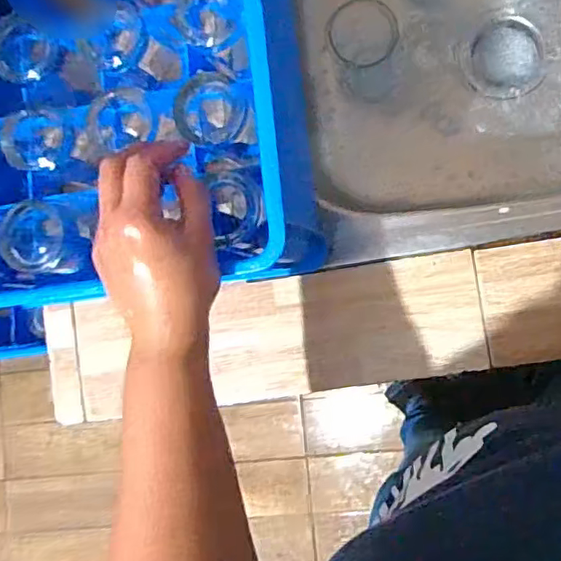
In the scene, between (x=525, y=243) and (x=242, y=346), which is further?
(x=242, y=346)

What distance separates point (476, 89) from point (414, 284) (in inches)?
11.82

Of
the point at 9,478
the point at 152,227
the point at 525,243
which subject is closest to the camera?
the point at 152,227

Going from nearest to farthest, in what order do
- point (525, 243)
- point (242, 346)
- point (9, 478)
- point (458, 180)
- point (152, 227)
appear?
point (152, 227), point (525, 243), point (242, 346), point (458, 180), point (9, 478)

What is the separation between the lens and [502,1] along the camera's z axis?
0.661 meters

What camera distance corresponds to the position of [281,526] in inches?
58.12

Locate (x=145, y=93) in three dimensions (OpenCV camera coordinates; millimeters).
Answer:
(-111, -163, 522)

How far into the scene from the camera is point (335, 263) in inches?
21.55

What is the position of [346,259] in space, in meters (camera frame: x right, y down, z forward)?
(0.066, -0.021, 0.547)

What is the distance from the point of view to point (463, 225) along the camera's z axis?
513 mm

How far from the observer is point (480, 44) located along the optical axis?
668 millimetres

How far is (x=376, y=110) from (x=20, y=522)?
1644 millimetres

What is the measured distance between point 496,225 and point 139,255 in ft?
0.998

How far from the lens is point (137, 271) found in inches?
15.93

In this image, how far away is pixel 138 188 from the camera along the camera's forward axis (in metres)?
0.396

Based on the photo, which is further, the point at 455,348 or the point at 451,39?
the point at 451,39

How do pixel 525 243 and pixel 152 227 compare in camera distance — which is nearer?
pixel 152 227

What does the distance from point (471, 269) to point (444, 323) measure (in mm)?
56

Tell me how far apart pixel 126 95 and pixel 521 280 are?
0.377 metres

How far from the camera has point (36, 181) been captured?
0.545m

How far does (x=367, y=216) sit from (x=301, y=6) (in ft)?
1.007

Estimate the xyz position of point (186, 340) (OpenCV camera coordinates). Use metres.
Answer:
(-0.057, 0.038, 0.408)

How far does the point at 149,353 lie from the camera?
410 mm
